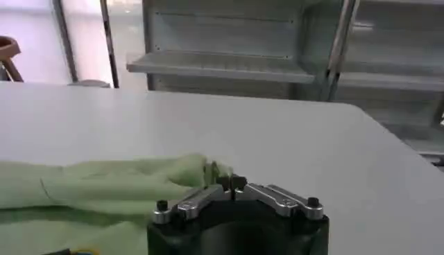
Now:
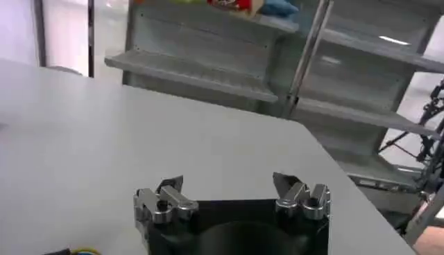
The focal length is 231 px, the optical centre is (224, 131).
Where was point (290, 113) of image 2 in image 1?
[330, 92]
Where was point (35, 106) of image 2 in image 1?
[51, 129]
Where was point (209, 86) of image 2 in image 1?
[236, 76]
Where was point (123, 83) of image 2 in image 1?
[149, 88]
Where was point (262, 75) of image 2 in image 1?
[292, 54]
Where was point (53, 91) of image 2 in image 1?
[70, 108]
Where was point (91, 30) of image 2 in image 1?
[109, 38]
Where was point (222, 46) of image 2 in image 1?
[244, 31]
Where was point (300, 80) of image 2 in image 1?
[340, 53]
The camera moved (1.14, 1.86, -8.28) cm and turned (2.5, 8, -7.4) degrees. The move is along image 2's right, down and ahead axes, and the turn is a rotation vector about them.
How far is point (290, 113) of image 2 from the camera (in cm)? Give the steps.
Match in image 1: (330, 92)
Lens distortion: small
Corrected for the turn = (330, 92) rotated by (-2.5, -8, 7.4) degrees = (296, 115)
Parallax in x = 296 - 290 = 6 px, too small to triangulate
Depth ~ 115.6 cm
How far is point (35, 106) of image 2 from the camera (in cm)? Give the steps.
Match in image 1: (51, 129)
Lens distortion: small
Corrected for the turn = (51, 129) rotated by (-2.5, -8, 7.4) degrees = (-4, 112)
Parallax in x = -4 - 35 = -39 px
Pixels from centre = -4 - 224 = -228 px
Depth = (focal length * move right - pixels from centre * move ahead) / parallax = (231 * 1.14 - (-228) * (-8.28)) / (-39) = (263.34 - 1887.84) / (-39) = -1624.5 / (-39) = 41.7 cm
